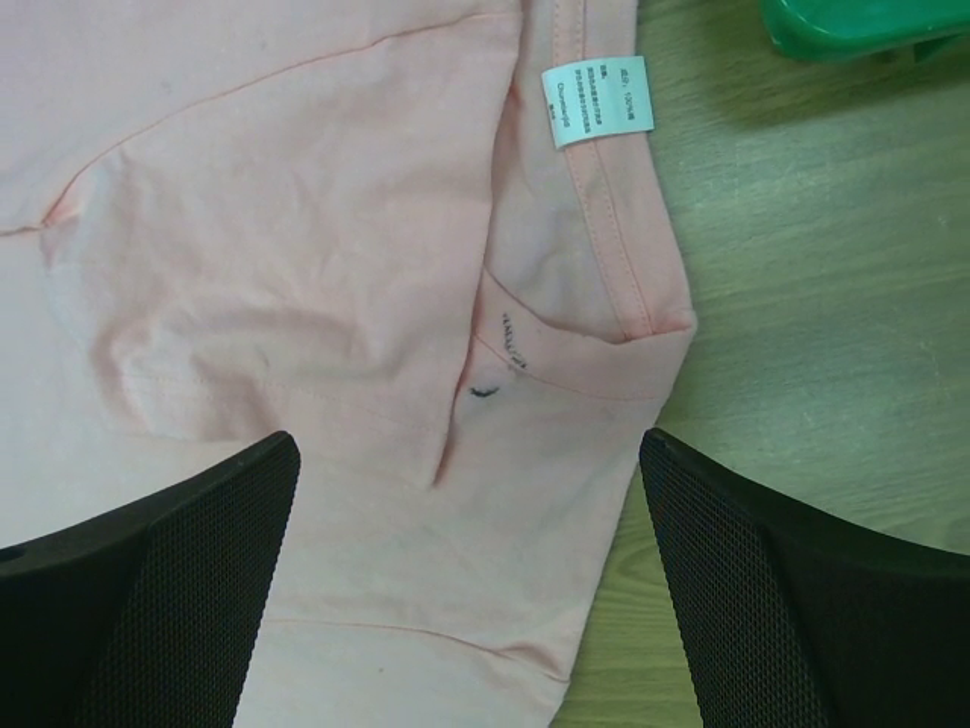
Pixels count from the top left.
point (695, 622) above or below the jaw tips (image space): below
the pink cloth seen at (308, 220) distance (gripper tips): 0.13 meters
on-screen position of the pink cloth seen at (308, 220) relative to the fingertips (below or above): above
